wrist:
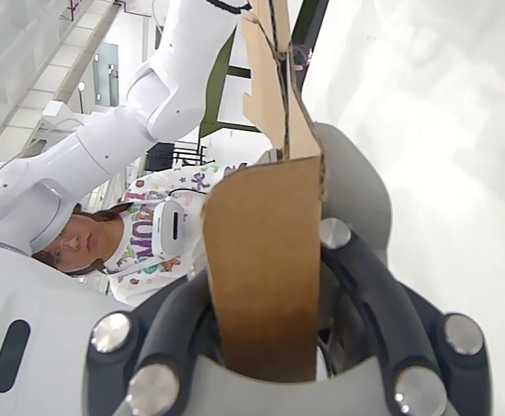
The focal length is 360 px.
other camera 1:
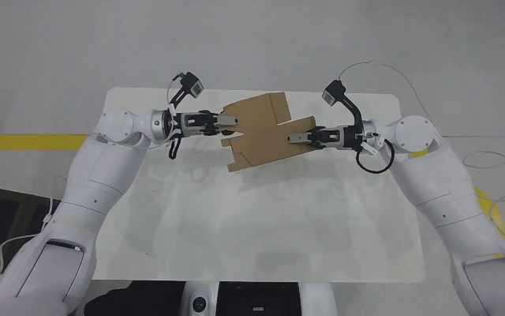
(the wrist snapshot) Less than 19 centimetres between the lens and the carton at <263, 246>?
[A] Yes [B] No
A
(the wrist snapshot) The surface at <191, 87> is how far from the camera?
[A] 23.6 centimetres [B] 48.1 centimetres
B
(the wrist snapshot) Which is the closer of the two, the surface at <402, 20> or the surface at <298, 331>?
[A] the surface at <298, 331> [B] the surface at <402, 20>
A
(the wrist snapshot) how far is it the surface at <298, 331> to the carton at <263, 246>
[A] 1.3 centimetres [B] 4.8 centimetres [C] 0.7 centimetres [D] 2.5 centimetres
D
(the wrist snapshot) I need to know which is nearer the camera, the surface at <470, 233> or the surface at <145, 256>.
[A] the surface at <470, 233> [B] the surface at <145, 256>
A
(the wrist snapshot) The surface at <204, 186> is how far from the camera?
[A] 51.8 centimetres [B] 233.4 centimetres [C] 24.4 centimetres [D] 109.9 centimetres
D
